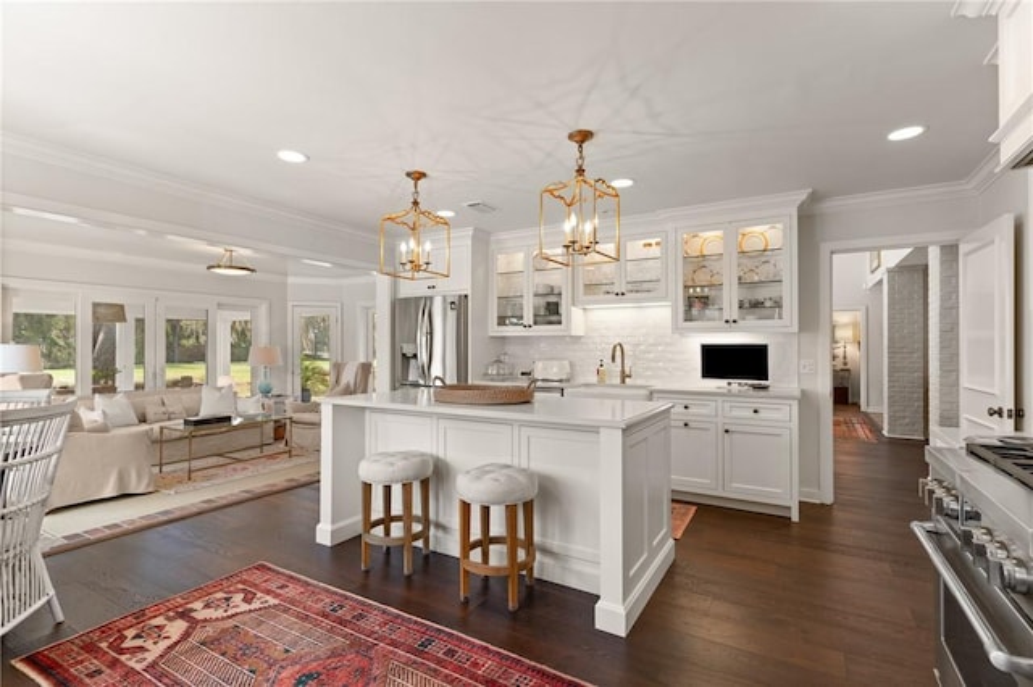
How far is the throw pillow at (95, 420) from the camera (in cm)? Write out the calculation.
Edges: (77, 409), (109, 428)
Actual size ≈ 34.4 cm
Size in pixels = √((109 - 77)² + (428 - 409)²) = 37 px
Focal length ≈ 510 px
Distance = focal length × actual size / size in pixels = 510 × 34.4 / 37 = 474.2 cm
